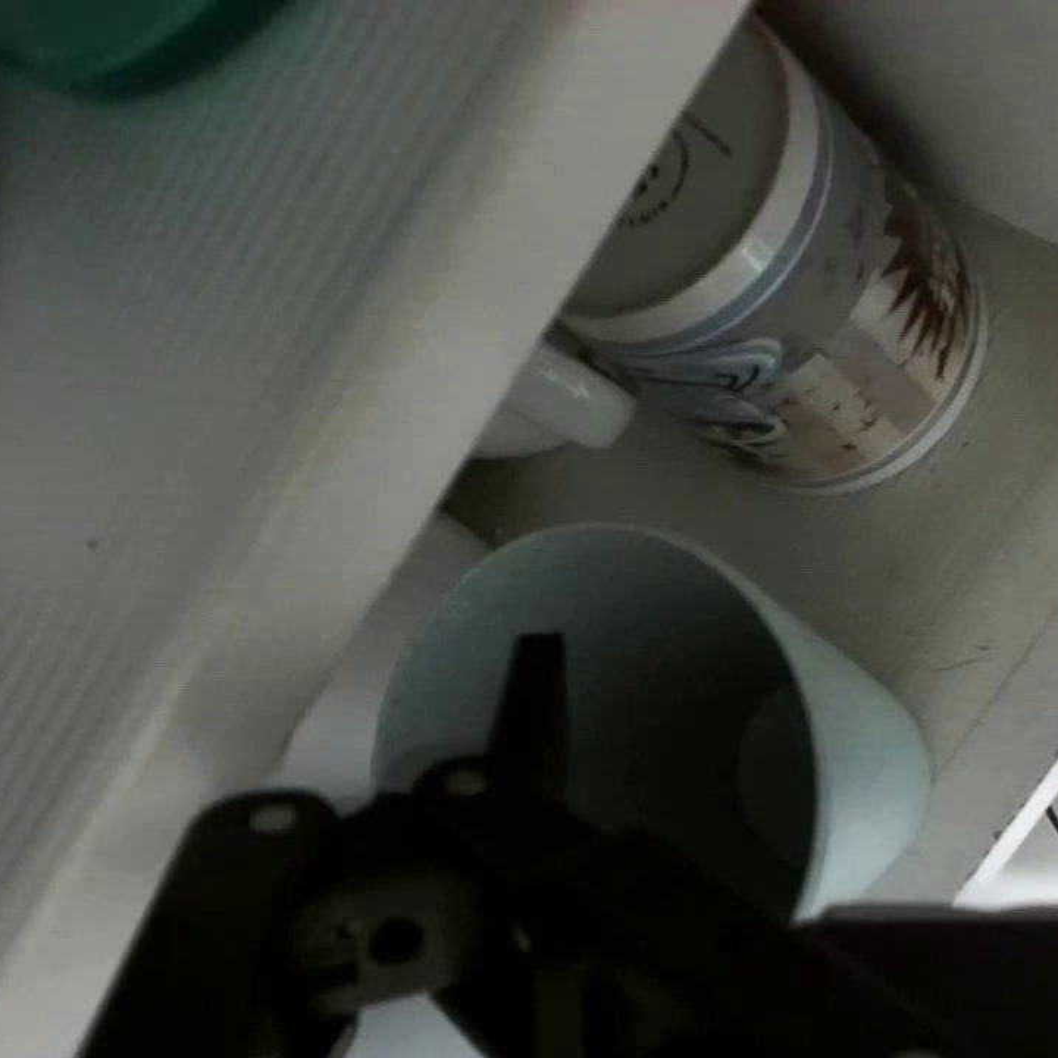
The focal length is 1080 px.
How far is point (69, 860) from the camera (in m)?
0.106
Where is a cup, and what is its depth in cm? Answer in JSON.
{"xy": [775, 299], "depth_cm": 21.5}
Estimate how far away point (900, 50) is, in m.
0.226
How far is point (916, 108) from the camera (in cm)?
25.2
